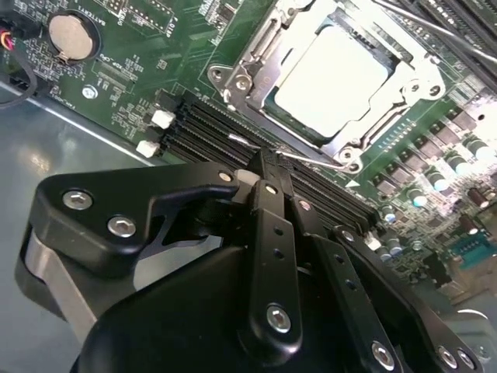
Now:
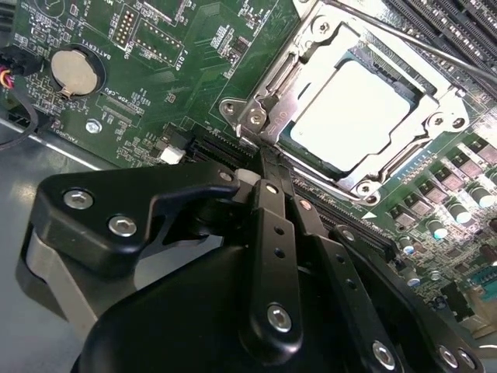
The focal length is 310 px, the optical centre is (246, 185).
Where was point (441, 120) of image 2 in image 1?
[417, 87]
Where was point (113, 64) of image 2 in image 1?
[108, 30]
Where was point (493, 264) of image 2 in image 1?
[470, 233]
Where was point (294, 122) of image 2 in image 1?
[278, 87]
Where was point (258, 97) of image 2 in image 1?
[244, 63]
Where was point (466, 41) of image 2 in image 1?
[440, 9]
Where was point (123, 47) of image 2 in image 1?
[117, 13]
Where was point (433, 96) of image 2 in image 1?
[410, 63]
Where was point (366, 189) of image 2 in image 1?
[348, 155]
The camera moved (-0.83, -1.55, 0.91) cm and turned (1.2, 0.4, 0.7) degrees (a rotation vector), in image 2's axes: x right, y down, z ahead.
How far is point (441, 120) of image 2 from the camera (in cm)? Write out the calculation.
Same point in image 1: (417, 87)
Lens distortion: small
Without the rotation = (417, 87) rotated by (-1.2, -0.4, -0.7) degrees = (412, 92)
Disparity in x = 412 - 441 = -29 px
Pixels from centre = 412 - 246 = 166 px
Depth = (focal length * move right - pixels from centre * move ahead) / disparity = (310 * (-0.83) - 166 * 0.91) / (-29) = (-257.3 - 151.06) / (-29) = -408.36 / (-29) = 14.1 cm
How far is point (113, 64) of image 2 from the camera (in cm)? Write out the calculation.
Same point in image 1: (108, 30)
Lens distortion: small
Without the rotation = (108, 30) rotated by (-1.2, -0.4, -0.7) degrees = (105, 39)
Disparity in y = 39 - 64 = -25 px
Pixels from centre = 39 - 185 = -146 px
Depth = (focal length * move down - pixels from centre * move ahead) / disparity = (310 * (-1.55) - (-146) * 0.91) / (-25) = (-480.5 - (-132.86)) / (-25) = -347.64 / (-25) = 13.9 cm
